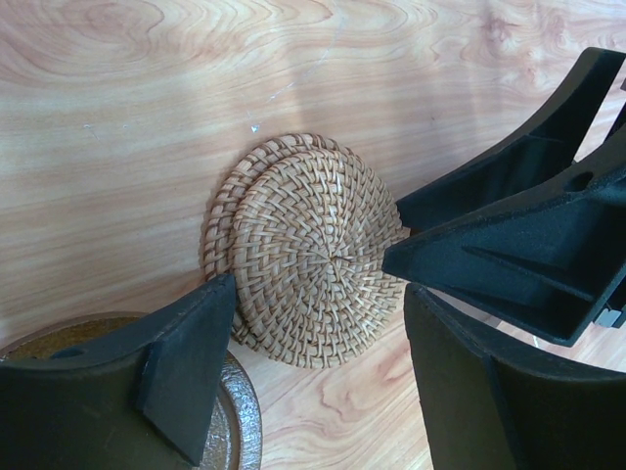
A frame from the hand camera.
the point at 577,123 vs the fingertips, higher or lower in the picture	Higher.
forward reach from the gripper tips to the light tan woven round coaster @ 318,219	34 millimeters.
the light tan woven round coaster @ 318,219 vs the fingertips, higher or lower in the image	Higher.
